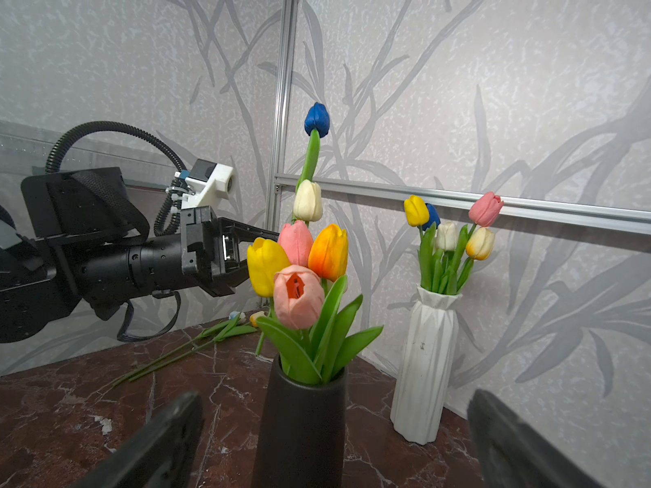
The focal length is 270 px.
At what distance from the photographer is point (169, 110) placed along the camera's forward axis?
67.0cm

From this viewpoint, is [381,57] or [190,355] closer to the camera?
[190,355]

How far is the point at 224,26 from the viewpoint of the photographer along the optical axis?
0.724 m

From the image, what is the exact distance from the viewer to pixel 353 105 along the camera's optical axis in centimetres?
71.7

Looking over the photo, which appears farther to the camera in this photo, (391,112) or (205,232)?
(391,112)

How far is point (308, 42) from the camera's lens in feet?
2.651

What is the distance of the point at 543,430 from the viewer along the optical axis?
1.546 ft

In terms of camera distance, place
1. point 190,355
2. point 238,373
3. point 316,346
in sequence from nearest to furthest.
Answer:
point 316,346 → point 238,373 → point 190,355

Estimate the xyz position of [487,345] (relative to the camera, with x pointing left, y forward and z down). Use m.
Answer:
(-0.320, 0.531, 0.189)

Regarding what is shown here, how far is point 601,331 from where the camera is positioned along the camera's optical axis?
42.1 cm

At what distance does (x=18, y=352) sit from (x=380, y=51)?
0.983 meters

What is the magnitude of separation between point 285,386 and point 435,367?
29.2 cm

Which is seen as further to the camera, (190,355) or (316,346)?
(190,355)

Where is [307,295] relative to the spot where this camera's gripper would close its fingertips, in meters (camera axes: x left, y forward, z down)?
(0.012, 0.062, -0.023)

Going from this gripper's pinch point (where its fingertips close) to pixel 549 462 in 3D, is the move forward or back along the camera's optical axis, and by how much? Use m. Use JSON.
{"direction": "back", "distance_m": 0.033}

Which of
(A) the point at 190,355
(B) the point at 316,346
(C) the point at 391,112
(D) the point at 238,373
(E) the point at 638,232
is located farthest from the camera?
(C) the point at 391,112

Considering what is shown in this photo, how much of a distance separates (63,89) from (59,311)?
1.684 feet

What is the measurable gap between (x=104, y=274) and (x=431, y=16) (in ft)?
2.347

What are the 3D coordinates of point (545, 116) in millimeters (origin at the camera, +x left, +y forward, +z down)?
(-375, 458, -202)

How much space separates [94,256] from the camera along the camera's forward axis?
272 mm

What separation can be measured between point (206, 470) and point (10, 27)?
2.427 feet

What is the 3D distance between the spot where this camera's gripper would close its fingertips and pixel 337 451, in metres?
0.202

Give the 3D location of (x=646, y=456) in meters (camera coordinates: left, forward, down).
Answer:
(-0.477, 0.391, 0.294)

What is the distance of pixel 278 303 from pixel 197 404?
0.076m

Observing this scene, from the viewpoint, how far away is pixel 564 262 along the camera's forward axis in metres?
0.450

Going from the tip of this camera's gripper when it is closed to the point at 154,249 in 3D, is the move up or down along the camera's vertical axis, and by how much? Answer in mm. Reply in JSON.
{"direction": "up", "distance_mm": 46}

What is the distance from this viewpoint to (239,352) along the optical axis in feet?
2.092
